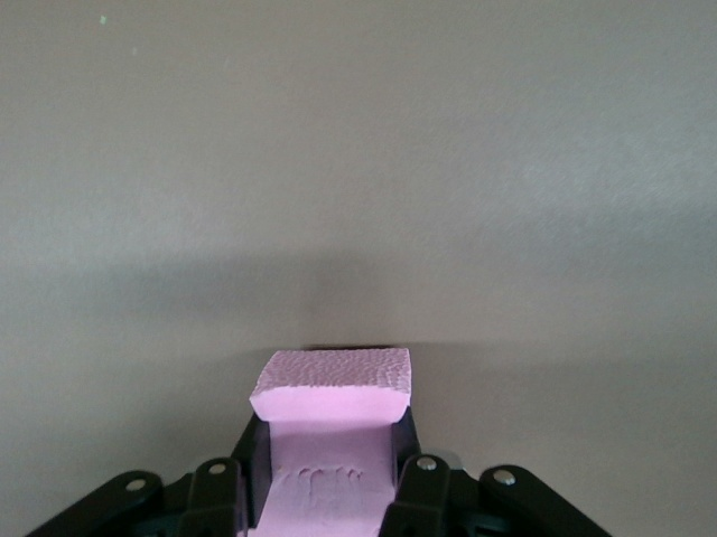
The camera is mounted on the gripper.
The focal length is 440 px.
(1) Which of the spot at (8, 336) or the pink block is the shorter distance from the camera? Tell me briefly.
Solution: Should be the pink block.
